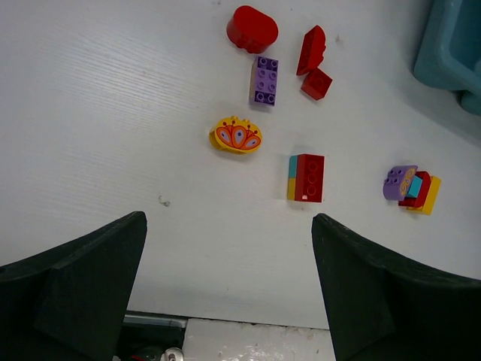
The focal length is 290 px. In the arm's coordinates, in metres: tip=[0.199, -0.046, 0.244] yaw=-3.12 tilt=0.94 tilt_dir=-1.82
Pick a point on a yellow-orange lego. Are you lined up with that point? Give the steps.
Yellow-orange lego: at (234, 135)
Going straight down, the gripper lands at: (170, 199)
Offset right in the picture ~ 0.074 m
Offset up in the picture ~ 0.078 m
Picture right, in the arm's axes = (cos(yaw), sin(yaw)) = (cos(-3.12), sin(-3.12)) = (-1.000, -0.022)
Picture up, in the arm's axes = (-sin(yaw), cos(yaw)) = (0.022, -1.000)
Move = offset right * picture right + offset up * picture up = 0.074 * (-1.000, -0.022) + 0.078 * (0.022, -1.000) = (-0.072, -0.080) m
Target = tip + move = (0.199, -0.046) + (-0.072, -0.080) = (0.127, -0.126) m
Length of the move = sqrt((-0.072)**2 + (-0.080)**2) = 0.108 m
Lined up (within 0.02 m)? 0.108 >= 0.02, so no
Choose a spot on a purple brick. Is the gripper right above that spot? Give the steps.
Purple brick: at (398, 180)
Going straight down, the gripper lands at: (170, 199)
Offset right in the picture ~ 0.345 m
Offset up in the picture ~ 0.027 m
Picture right, in the arm's axes = (cos(yaw), sin(yaw)) = (cos(-3.12), sin(-3.12)) = (-1.000, -0.022)
Picture up, in the arm's axes = (-sin(yaw), cos(yaw)) = (0.022, -1.000)
Move = offset right * picture right + offset up * picture up = 0.345 * (-1.000, -0.022) + 0.027 * (0.022, -1.000) = (-0.344, -0.035) m
Target = tip + move = (0.199, -0.046) + (-0.344, -0.035) = (-0.145, -0.081) m
Length of the move = sqrt((-0.344)**2 + (-0.035)**2) = 0.346 m
Lined up (within 0.02 m)? 0.346 >= 0.02, so no
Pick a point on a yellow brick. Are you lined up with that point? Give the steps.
Yellow brick: at (426, 210)
Going straight down, the gripper lands at: (170, 199)
Offset right in the picture ~ 0.403 m
Offset up in the picture ~ -0.021 m
Picture right, in the arm's axes = (cos(yaw), sin(yaw)) = (cos(-3.12), sin(-3.12)) = (-1.000, -0.022)
Picture up, in the arm's axes = (-sin(yaw), cos(yaw)) = (0.022, -1.000)
Move = offset right * picture right + offset up * picture up = 0.403 * (-1.000, -0.022) + (-0.021) * (0.022, -1.000) = (-0.403, 0.012) m
Target = tip + move = (0.199, -0.046) + (-0.403, 0.012) = (-0.204, -0.034) m
Length of the move = sqrt((-0.403)**2 + 0.012**2) = 0.403 m
Lined up (within 0.02 m)? 0.403 >= 0.02, so no
